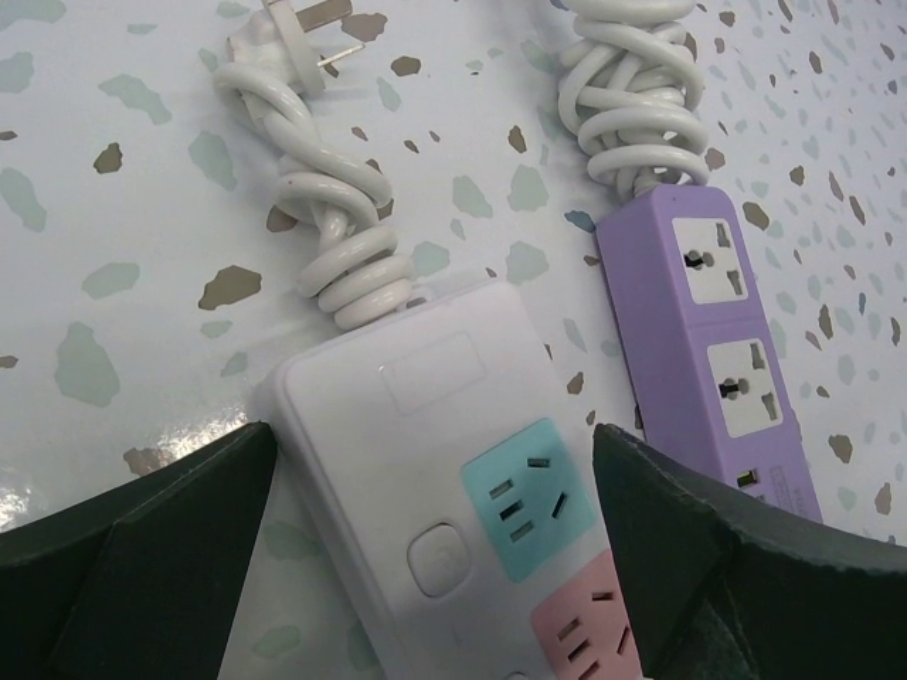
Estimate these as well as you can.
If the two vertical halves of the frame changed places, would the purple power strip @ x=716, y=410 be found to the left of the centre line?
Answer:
yes
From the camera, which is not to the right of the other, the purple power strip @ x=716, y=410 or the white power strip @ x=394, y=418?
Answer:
the white power strip
